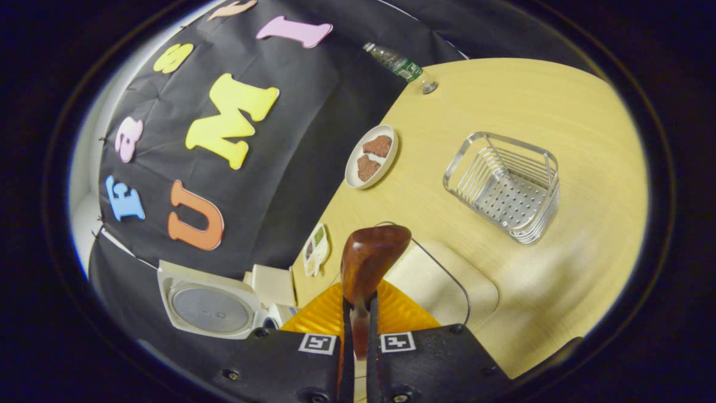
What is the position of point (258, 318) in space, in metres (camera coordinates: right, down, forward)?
(-0.228, 0.304, 0.324)

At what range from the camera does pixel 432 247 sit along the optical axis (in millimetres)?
255

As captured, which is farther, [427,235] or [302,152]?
[302,152]

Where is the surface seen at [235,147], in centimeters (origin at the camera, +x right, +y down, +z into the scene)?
(-47.1, -23.6, 61.5)

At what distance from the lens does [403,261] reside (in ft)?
0.926

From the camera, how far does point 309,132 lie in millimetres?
661

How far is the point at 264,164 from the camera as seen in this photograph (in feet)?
2.199

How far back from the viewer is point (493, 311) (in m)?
0.150

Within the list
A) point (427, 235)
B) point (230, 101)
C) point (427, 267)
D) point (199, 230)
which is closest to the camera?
point (427, 267)

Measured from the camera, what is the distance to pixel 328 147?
702 millimetres

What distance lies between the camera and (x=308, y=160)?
704 mm

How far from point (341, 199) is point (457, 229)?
0.419 metres

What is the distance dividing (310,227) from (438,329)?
2.608 ft

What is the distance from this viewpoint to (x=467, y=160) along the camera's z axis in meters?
0.281

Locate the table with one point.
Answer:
[513, 96]

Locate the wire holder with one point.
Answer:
(504, 185)

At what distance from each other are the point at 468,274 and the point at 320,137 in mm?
667

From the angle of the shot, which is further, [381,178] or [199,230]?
[199,230]

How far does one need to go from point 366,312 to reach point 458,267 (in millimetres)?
172
